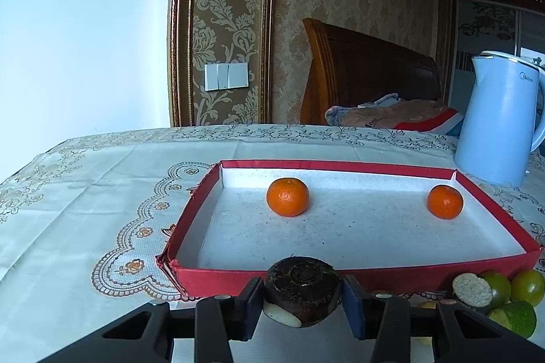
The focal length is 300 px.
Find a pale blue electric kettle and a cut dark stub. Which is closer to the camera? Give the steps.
Pale blue electric kettle: at (498, 136), depth ≈ 41.5 cm
Cut dark stub: at (304, 286), depth ≈ 13.1 cm
Depths: 13.1 < 41.5
Answer: cut dark stub
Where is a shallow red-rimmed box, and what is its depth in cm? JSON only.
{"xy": [372, 218], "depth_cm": 30.7}
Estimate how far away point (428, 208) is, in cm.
32.3
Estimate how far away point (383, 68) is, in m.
1.57
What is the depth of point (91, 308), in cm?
17.4
